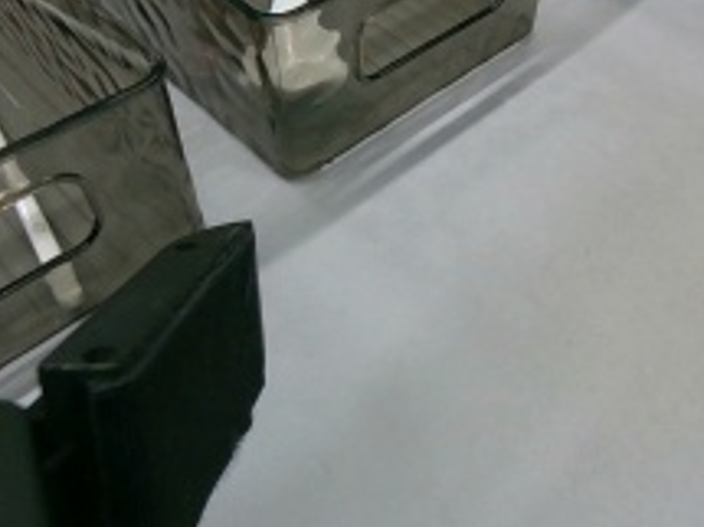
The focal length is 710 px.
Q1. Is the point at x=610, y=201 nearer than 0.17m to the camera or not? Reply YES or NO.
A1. NO.

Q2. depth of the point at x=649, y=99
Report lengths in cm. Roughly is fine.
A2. 30cm.

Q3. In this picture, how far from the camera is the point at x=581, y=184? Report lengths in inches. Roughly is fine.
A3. 11in.

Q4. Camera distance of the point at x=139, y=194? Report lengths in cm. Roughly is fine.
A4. 23cm.

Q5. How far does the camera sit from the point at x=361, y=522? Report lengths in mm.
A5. 207mm.

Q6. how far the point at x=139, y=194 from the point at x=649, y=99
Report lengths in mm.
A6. 218mm.

